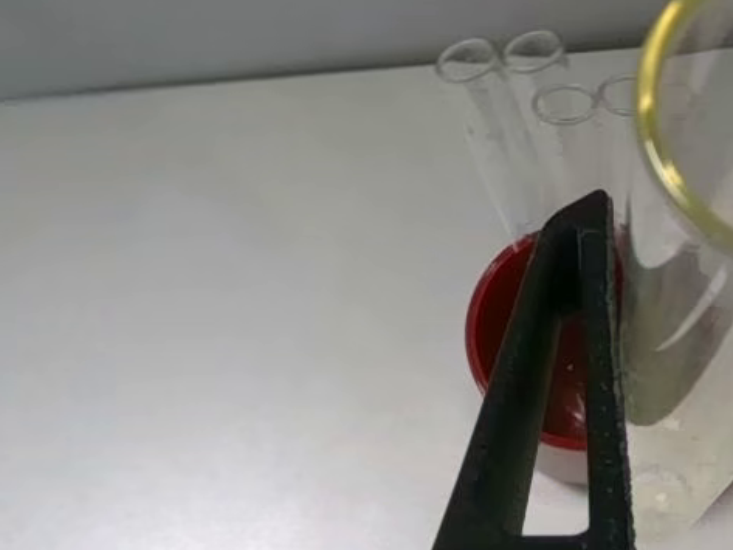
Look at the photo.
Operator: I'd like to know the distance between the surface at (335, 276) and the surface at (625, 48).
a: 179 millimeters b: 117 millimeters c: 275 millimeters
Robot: a: 179 millimeters
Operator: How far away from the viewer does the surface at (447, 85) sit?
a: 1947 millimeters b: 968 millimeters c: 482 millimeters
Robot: c: 482 millimeters
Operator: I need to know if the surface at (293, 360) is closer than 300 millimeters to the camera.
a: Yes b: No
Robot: b: No
